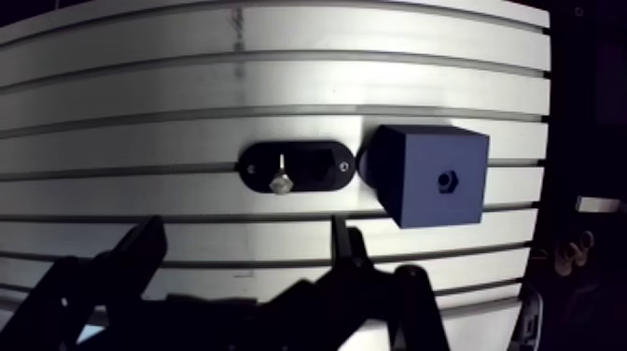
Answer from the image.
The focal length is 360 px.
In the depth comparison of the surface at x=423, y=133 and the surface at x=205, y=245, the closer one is the surface at x=423, y=133.
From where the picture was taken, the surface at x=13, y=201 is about 31.2 cm away.
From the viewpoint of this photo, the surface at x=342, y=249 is 13.6 cm away.
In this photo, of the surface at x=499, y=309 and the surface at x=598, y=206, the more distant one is the surface at x=598, y=206.
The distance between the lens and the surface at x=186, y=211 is 32.9 cm.
